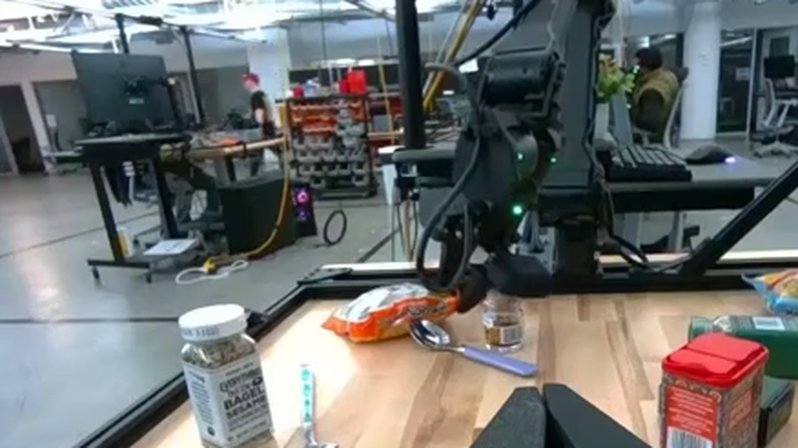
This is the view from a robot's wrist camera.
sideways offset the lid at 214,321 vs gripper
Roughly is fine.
21 cm to the left, approximately.

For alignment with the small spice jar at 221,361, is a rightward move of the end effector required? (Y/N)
N

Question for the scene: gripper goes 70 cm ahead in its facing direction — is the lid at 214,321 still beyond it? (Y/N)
N

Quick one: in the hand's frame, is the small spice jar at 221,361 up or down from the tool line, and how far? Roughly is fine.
Move 13 cm down.

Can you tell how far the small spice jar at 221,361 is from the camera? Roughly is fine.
Roughly 43 cm.

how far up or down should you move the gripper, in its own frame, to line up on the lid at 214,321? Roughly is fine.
You'd move 10 cm down.

